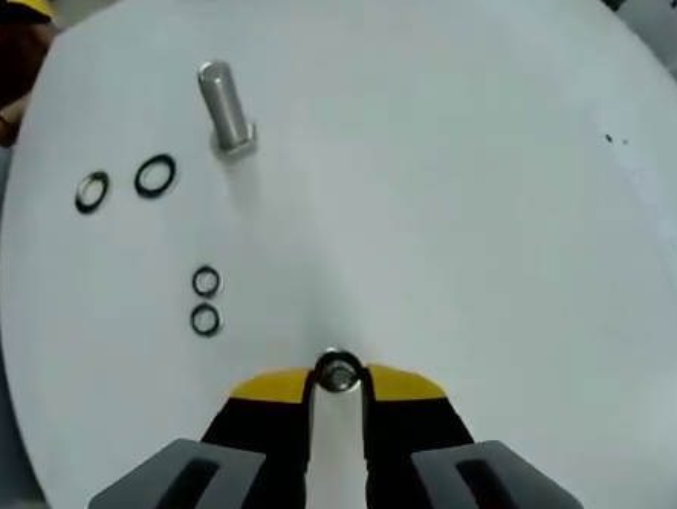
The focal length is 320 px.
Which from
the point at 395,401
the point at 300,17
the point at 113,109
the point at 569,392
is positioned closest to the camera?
the point at 395,401

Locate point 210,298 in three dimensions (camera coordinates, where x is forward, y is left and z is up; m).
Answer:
(0.171, 0.072, -0.026)

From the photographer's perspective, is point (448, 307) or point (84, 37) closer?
point (448, 307)

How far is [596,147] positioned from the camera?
9.00 inches

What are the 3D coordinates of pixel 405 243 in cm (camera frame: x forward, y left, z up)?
(18.7, -3.9, 0.6)

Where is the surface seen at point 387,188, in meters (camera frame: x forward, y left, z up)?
(0.198, -0.031, 0.041)

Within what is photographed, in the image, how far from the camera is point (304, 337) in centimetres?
16.7

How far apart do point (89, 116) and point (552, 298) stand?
0.402m

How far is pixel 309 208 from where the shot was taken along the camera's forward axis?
0.628ft

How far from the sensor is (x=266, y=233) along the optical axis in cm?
18.5

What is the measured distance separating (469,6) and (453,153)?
0.866 ft

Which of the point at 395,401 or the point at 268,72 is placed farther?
the point at 268,72

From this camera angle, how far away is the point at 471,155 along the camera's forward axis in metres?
0.211

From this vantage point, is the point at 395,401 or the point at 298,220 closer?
the point at 395,401

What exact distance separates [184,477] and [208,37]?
0.339 meters

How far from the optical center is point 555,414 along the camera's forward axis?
0.155 metres

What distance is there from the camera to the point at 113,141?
0.203m

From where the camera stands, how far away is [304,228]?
18.7cm

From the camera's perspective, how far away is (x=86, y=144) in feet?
0.662

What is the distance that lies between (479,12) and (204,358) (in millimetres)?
449

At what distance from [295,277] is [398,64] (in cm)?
19.8

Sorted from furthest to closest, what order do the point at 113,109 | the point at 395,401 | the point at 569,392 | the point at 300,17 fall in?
the point at 300,17 → the point at 113,109 → the point at 569,392 → the point at 395,401

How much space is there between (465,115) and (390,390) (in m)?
0.217
